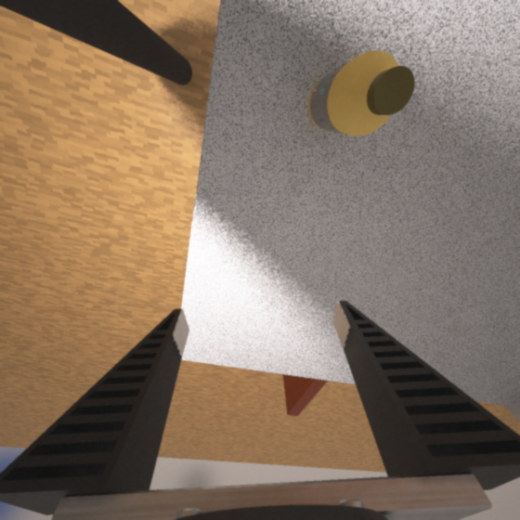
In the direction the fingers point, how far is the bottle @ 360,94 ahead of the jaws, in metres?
About 0.155 m.
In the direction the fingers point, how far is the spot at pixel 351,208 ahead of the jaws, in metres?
About 0.291 m.
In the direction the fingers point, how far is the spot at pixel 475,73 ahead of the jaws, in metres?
About 0.291 m.
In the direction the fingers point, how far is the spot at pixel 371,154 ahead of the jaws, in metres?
About 0.292 m.
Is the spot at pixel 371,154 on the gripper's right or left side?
Right.
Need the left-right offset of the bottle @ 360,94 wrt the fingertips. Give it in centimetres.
9.1 cm right.
